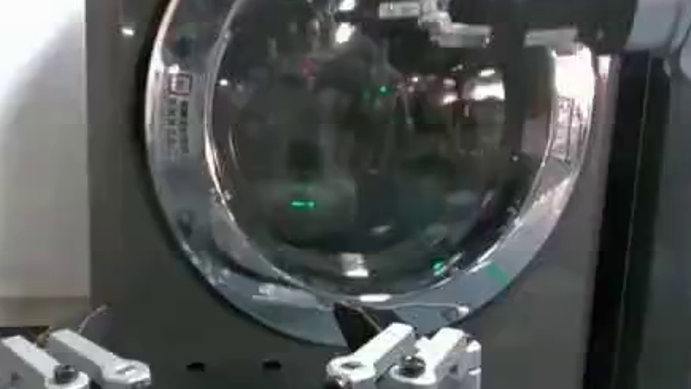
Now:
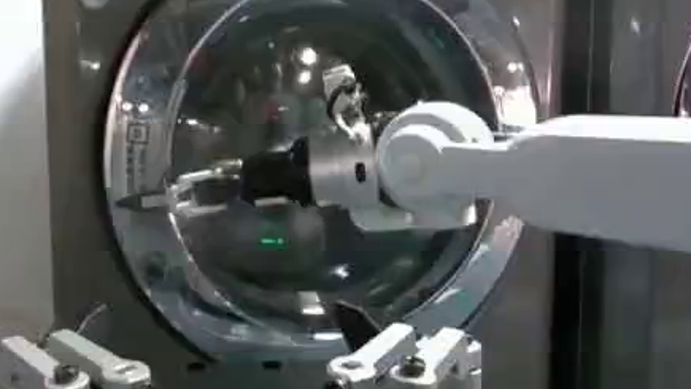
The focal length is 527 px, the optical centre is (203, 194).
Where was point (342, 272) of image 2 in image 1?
[383, 233]
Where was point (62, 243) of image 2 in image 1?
[98, 196]
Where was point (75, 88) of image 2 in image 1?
[114, 39]
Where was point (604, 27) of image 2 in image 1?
out of view
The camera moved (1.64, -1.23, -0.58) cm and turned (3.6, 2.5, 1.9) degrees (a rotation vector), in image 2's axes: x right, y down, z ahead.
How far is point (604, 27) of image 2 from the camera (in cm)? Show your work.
In image 1: out of view, so can't triangulate
Estimated depth ≈ 72.3 cm
